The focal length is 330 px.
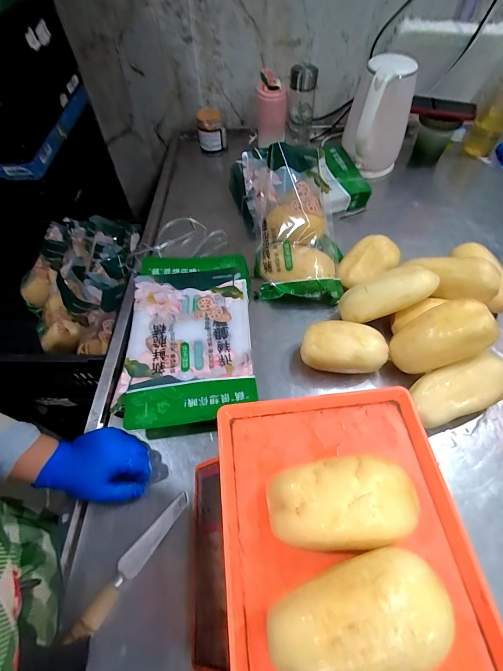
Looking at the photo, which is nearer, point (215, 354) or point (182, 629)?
point (182, 629)

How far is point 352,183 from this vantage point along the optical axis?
83.4 cm

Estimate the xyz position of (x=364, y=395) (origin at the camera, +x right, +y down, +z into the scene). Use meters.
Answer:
(0.141, 0.074, 0.406)

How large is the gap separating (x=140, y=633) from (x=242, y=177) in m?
0.824

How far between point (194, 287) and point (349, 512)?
46.5cm

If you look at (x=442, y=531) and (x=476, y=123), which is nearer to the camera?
(x=442, y=531)

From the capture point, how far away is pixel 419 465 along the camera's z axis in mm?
364

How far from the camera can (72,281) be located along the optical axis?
74.2 cm

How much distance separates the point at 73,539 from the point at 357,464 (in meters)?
0.386

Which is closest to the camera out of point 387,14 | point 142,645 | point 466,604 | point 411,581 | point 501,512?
point 411,581

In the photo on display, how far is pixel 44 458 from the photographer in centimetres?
40.3

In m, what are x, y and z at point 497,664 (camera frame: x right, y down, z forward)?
(0.206, 0.275, 0.273)

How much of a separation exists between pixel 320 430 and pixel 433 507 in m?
0.135

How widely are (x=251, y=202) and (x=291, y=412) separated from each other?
0.531 metres

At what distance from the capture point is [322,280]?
0.626 meters

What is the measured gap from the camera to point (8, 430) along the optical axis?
1.285 ft

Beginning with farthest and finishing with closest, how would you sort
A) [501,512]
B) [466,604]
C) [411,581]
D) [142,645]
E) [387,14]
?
[387,14] → [501,512] → [142,645] → [466,604] → [411,581]

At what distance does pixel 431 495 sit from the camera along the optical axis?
1.130 ft

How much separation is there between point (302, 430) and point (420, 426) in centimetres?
13.9

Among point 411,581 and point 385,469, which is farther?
point 385,469

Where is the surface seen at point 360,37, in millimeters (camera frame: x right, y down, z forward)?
(295, -804, 882)

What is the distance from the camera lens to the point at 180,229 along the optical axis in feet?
2.460

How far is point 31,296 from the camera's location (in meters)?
0.879
